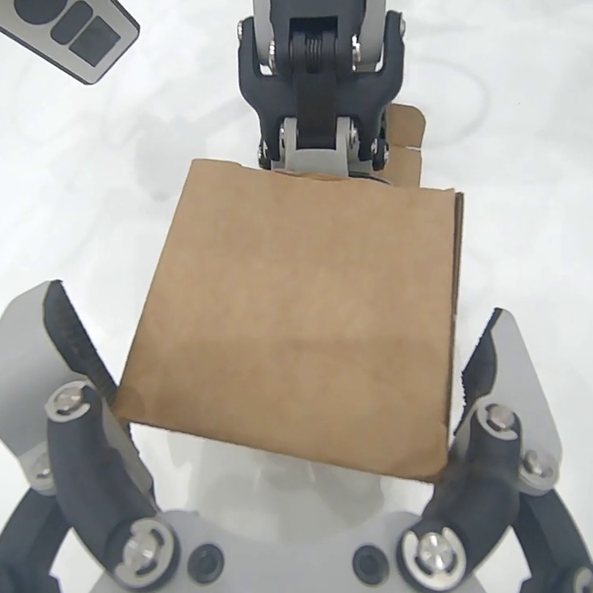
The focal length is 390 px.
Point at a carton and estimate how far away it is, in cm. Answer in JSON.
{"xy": [300, 320], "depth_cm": 10.1}
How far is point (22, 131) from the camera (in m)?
0.242
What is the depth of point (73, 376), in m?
0.088
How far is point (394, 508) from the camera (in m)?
0.151
